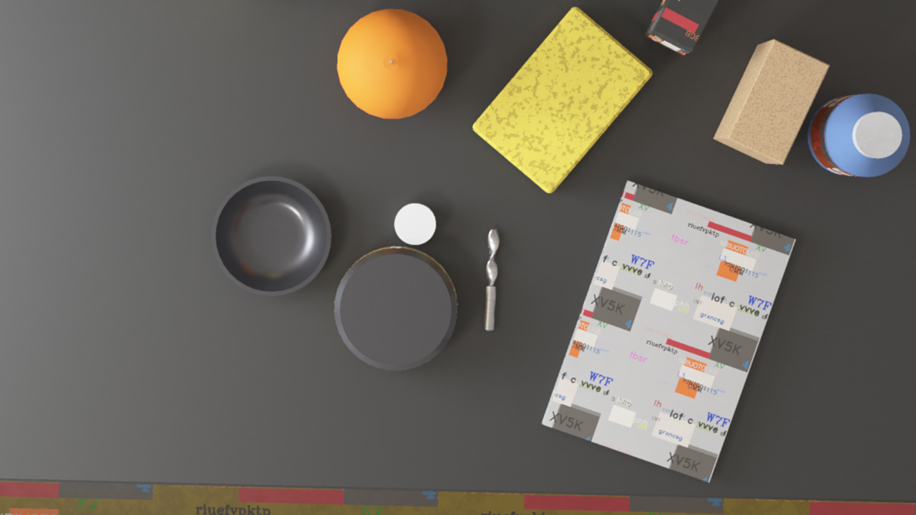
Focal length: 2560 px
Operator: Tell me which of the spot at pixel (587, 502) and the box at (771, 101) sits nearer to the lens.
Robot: That would be the box at (771, 101).
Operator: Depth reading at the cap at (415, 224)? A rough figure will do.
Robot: That's 1.8 m.
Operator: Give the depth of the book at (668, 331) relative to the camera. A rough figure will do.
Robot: Depth: 1.8 m.
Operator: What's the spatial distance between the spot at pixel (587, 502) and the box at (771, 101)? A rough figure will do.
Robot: It comes to 1.1 m.
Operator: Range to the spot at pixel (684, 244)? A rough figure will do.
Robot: I'd say 1.8 m.
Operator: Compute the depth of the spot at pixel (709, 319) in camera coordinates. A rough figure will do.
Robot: About 1.8 m from the camera.
